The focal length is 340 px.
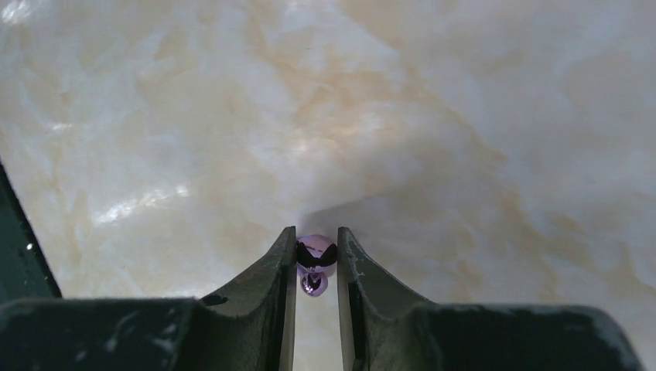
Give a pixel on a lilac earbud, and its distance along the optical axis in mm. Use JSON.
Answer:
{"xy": [316, 263], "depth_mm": 144}

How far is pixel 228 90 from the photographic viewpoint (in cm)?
15.5

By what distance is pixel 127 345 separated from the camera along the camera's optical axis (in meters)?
0.031

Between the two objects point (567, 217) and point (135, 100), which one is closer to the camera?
point (567, 217)

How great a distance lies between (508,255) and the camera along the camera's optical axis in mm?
139

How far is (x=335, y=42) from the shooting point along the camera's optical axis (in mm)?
138

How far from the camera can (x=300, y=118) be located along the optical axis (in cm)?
14.9

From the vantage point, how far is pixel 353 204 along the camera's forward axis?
0.152 m

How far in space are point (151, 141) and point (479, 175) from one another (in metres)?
0.159

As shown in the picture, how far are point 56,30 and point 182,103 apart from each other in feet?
0.271

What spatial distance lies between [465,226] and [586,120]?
0.059 metres

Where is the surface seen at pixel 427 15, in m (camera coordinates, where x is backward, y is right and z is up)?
(-0.127, 0.038, 0.066)

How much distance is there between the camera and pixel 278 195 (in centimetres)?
16.1

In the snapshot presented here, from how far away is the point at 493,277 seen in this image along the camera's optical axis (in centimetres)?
14.3

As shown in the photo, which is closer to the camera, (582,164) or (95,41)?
(582,164)

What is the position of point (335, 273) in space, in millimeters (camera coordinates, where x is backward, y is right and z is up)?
(-161, 3, -41)

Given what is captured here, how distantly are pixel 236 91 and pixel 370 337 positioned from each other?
0.432 feet

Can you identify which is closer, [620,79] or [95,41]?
[620,79]
